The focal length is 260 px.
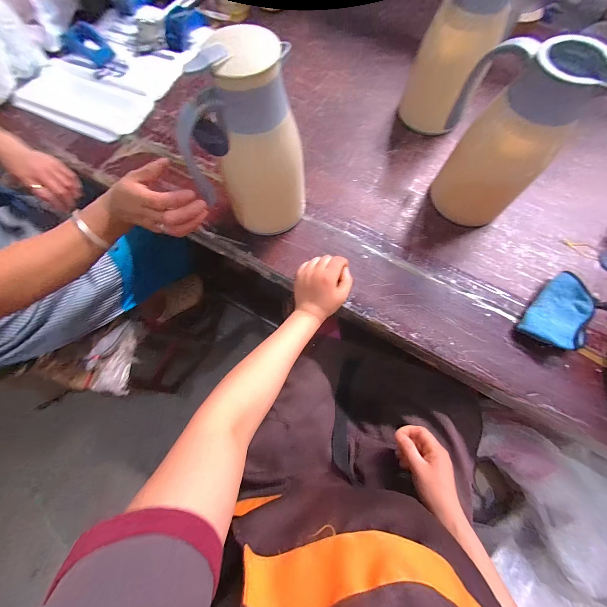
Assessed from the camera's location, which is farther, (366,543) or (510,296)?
(510,296)

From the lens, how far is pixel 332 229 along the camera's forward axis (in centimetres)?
49.7

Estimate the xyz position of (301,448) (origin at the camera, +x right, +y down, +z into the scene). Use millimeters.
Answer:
(-3, 255, 451)

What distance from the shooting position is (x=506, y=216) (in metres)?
0.502

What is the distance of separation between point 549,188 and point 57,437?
200.4cm

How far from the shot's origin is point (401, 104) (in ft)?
1.926

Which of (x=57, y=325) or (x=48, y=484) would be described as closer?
(x=57, y=325)

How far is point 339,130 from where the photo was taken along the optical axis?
584 millimetres

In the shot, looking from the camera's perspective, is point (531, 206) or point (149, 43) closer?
point (531, 206)

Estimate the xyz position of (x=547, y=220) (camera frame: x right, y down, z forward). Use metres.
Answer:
(0.478, -0.164, 0.505)

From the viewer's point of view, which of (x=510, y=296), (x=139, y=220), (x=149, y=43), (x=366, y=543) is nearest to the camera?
(x=366, y=543)

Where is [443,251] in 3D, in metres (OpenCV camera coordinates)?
(0.261, -0.096, 0.481)

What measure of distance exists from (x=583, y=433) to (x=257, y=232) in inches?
24.29

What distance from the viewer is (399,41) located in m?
0.671

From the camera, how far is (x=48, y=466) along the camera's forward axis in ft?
3.918

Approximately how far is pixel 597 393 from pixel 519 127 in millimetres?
423

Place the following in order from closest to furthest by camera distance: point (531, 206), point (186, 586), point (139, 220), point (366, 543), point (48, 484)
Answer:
point (186, 586) → point (366, 543) → point (139, 220) → point (531, 206) → point (48, 484)

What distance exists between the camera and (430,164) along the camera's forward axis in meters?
0.545

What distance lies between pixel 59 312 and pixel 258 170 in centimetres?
49.3

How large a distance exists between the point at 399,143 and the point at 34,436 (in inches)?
72.06

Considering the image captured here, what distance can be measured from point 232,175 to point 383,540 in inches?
17.44

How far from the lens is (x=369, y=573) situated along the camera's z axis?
0.597 feet

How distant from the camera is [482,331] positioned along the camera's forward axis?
43.7 centimetres
